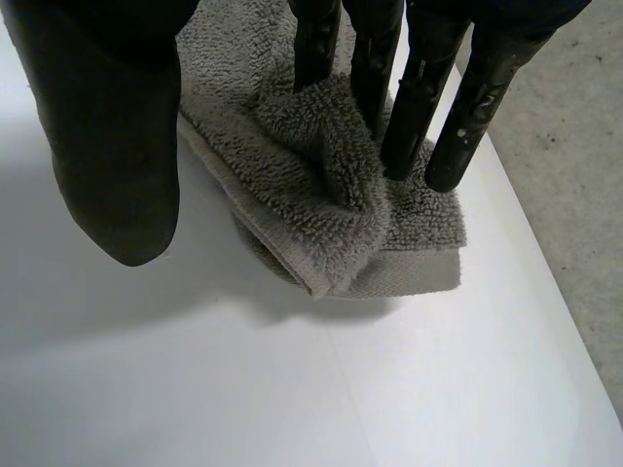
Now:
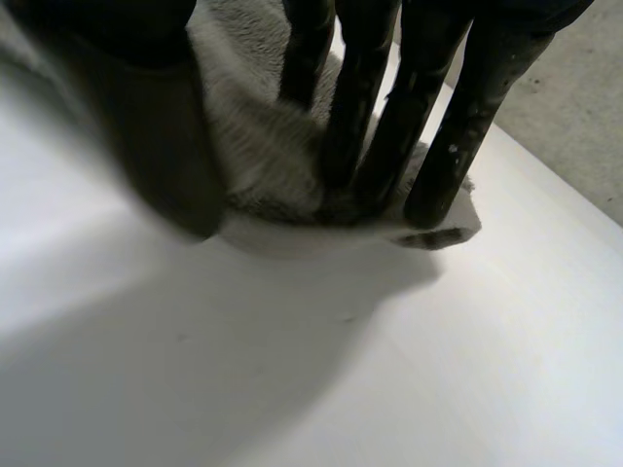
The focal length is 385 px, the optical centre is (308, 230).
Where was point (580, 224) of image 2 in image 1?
[528, 279]
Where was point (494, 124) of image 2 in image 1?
[500, 162]
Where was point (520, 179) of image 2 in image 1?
[497, 221]
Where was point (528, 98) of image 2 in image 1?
[539, 152]
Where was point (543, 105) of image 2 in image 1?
[548, 163]
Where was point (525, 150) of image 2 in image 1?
[515, 196]
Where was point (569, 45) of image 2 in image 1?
[595, 120]
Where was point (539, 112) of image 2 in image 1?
[542, 168]
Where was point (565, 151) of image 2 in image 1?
[547, 211]
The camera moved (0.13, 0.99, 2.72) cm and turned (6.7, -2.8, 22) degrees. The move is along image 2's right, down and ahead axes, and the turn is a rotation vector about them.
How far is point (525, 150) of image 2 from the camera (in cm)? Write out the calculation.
Match in image 1: (515, 196)
Lens distortion: small
With the camera's turn undone = (515, 196) rotated by (-6.7, 2.8, -22) degrees = (516, 160)
Disparity in y = 160 - 150 = 10 px
Pixels from centre = 160 - 230 = -70 px
Depth = (focal length * move down - pixels from centre * move ahead) / disparity = (385 * 0.99 - (-70) * 2.72) / 10 = (381.15 - (-190.4)) / 10 = 571.55 / 10 = 57.2 cm
